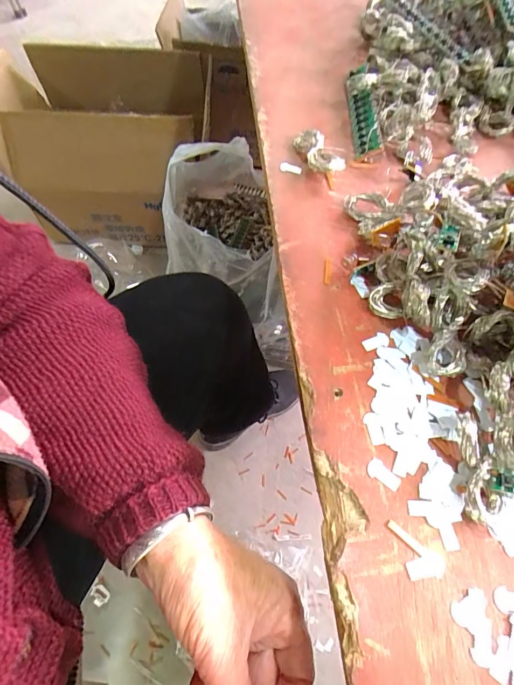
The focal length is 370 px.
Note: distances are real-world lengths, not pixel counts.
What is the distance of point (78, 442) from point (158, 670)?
1.867 feet

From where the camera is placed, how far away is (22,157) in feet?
2.567

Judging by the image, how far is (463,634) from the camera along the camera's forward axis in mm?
165

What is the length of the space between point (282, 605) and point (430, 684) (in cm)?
7.5

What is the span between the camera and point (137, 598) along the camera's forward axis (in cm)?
60.5

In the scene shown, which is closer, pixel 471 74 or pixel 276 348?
pixel 471 74

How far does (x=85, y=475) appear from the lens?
20.1cm

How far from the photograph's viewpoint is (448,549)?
0.594 feet

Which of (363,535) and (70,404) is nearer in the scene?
(363,535)

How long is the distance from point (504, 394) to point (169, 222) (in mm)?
547

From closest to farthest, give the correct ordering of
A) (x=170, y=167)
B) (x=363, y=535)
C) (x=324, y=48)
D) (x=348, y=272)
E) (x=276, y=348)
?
(x=363, y=535) < (x=348, y=272) < (x=324, y=48) < (x=170, y=167) < (x=276, y=348)

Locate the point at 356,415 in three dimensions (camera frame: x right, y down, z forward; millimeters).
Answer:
(56, 41, 209)

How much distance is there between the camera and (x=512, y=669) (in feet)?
0.524

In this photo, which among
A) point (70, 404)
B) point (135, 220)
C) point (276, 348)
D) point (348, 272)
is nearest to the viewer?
point (70, 404)

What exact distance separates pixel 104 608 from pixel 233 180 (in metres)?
0.804

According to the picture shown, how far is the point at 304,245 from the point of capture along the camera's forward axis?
0.266 m

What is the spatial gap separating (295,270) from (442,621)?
0.201 metres

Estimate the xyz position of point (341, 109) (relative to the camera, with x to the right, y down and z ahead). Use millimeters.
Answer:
(79, -216, 346)

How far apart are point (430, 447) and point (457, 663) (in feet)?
0.300

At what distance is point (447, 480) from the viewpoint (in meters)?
0.195

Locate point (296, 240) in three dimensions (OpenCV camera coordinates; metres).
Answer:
(0.028, -0.073, 0.268)

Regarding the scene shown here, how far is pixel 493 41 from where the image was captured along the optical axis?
362mm
